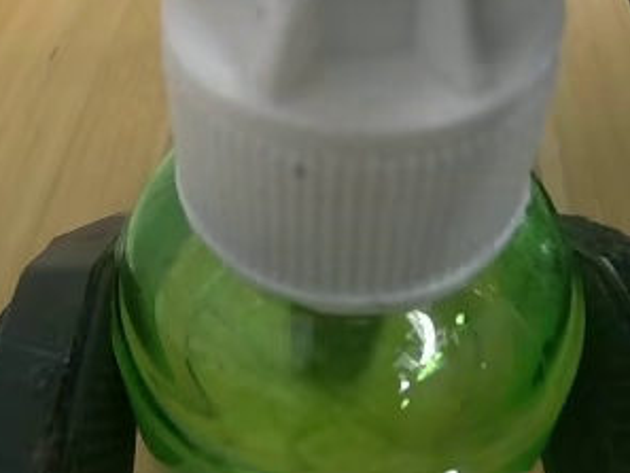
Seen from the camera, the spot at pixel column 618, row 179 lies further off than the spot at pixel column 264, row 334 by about 22.0 centimetres.
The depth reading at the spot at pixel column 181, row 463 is 7.3 centimetres.
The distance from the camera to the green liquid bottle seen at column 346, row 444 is 6.6 centimetres.
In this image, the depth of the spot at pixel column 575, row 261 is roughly 7.7 centimetres.
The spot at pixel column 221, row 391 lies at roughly 6.7 centimetres from the camera.
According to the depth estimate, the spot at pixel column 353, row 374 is 6.4 centimetres from the camera.
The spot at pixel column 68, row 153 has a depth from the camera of 28.6 centimetres.
